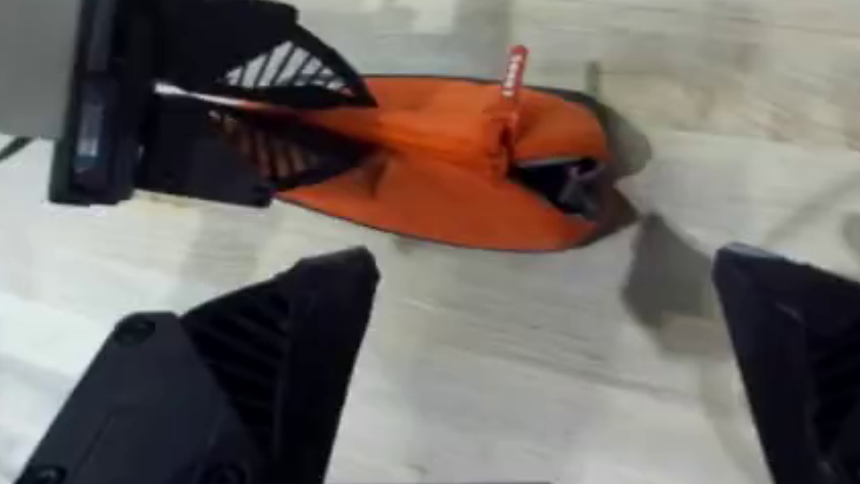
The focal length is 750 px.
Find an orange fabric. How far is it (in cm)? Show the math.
Pixel: (430, 190)
Edges: (434, 240), (459, 81)
Span in pixels = sqrt((459 - 434)^2 + (240 - 81)^2) = 161 px
Actual span ≈ 8.1 cm
Distance from the camera = focal length * actual span / span in pixels = 750 * 8.1 / 161 = 37.7 cm
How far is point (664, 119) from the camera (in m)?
0.379
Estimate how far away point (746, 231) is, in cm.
36.3
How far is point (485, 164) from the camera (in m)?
0.320
